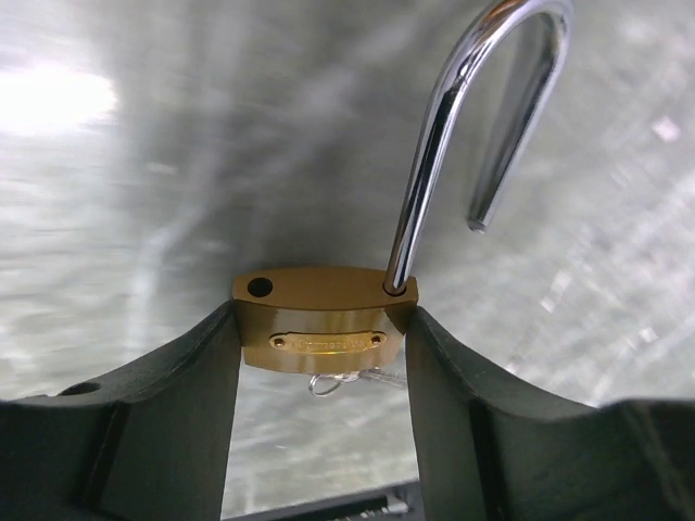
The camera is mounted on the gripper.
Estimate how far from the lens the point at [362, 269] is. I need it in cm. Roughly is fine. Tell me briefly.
From where the picture was taken, the point at [362, 269] is about 14 centimeters away.
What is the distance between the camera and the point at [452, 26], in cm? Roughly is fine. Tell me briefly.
The estimated depth of the point at [452, 26] from the camera is 11 centimeters.
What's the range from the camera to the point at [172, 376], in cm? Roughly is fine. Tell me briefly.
Looking through the camera, the point at [172, 376] is about 8 centimeters away.
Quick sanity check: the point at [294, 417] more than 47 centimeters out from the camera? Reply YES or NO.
NO
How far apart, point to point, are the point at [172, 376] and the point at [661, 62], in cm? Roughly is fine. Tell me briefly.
The point at [172, 376] and the point at [661, 62] are 16 centimeters apart.
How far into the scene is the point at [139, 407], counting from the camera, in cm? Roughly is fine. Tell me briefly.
From the viewpoint of this photo, the point at [139, 407] is 7 centimeters away.
